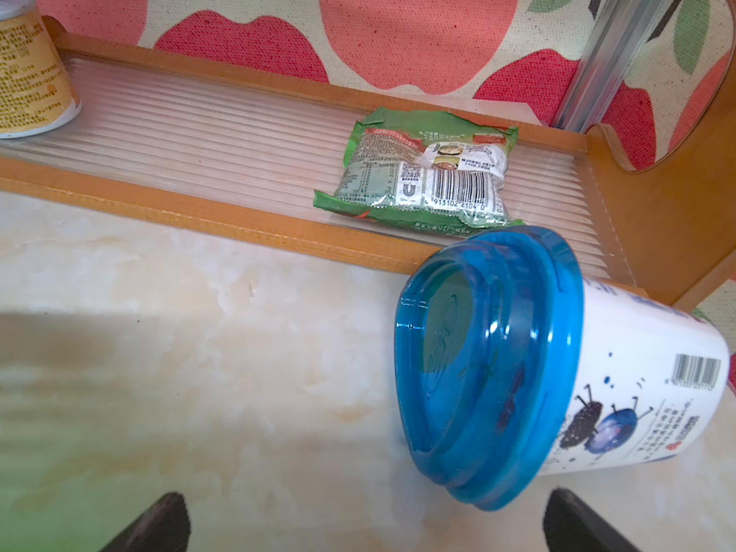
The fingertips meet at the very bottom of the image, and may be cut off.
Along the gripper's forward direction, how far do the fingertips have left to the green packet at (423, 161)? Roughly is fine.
The green packet at (423, 161): 0.20 metres.
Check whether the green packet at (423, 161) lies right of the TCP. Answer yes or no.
yes
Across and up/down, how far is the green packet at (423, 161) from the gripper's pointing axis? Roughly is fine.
Move the gripper 0.04 metres to the right and 0.06 metres up.
